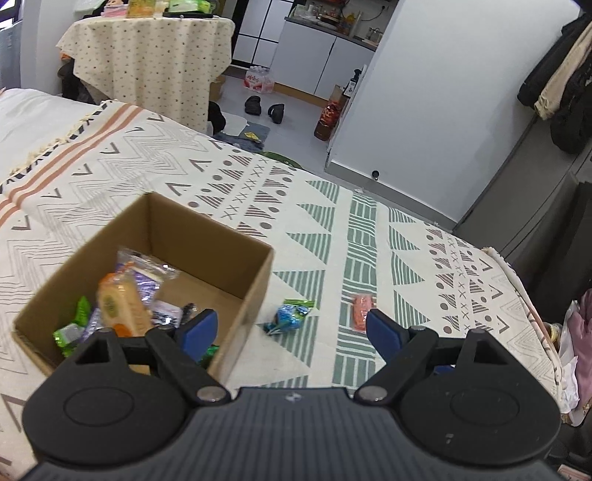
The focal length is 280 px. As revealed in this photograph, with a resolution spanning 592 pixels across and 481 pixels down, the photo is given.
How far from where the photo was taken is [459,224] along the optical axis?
59.24 inches

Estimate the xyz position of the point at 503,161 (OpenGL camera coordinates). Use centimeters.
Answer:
(120.1, 48.5, -116.3)

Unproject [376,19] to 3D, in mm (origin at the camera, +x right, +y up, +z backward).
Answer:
(845, 2271, -1934)

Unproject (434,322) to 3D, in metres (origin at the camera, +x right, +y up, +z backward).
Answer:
(0.223, -0.118, -0.378)

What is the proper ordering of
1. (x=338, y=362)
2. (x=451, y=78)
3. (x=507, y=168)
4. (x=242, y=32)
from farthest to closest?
(x=242, y=32) → (x=507, y=168) → (x=451, y=78) → (x=338, y=362)

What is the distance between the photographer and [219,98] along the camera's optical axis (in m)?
1.828

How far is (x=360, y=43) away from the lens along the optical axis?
73.21 inches

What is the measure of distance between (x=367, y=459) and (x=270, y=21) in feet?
10.684

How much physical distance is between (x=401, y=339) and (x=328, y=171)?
4.946ft

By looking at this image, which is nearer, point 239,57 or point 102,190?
point 102,190

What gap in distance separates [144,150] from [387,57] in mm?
1187

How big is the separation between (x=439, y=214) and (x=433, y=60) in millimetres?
909

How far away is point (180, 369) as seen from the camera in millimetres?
68

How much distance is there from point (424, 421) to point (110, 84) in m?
0.908

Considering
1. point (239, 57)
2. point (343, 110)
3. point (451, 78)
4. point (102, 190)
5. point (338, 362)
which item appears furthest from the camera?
point (239, 57)

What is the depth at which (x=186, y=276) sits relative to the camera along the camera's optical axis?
30.3cm

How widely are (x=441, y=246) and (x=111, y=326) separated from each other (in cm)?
57.4

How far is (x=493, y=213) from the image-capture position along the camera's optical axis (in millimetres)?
1200

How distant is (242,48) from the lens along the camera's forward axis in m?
2.473

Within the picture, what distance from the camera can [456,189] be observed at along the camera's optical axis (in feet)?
4.560

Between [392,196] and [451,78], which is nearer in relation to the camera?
[451,78]

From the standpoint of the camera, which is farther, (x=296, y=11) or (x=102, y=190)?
(x=296, y=11)

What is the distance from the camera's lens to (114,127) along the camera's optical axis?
48.2cm
